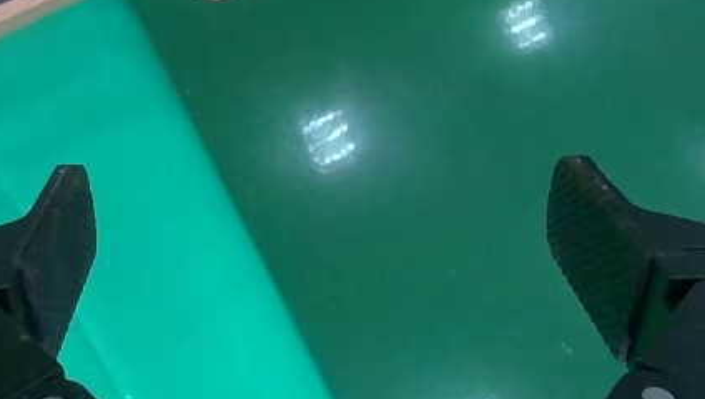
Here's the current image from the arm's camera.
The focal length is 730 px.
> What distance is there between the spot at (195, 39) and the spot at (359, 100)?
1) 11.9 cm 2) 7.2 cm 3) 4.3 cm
1
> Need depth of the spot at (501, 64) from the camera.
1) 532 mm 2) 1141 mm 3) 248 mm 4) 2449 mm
1
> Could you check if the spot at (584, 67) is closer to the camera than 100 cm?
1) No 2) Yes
2
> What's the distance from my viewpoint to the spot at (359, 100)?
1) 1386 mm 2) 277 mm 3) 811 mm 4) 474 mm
4
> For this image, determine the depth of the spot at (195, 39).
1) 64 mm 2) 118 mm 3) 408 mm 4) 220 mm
3
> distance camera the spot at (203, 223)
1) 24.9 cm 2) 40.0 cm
2
